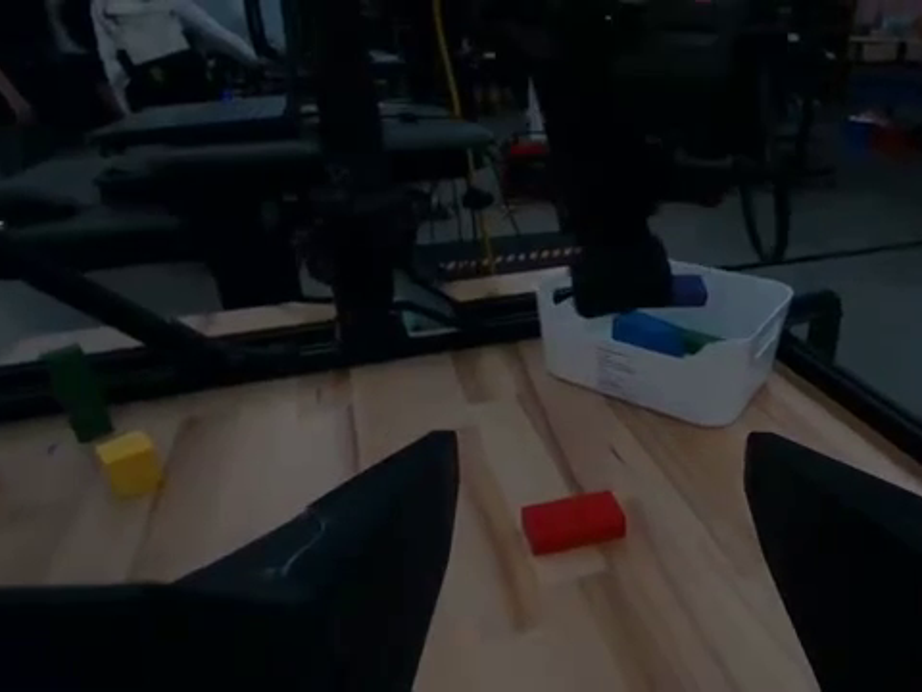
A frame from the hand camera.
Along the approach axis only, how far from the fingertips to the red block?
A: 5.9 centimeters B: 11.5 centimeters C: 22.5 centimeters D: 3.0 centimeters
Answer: C
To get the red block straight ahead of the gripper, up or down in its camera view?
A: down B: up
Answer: A
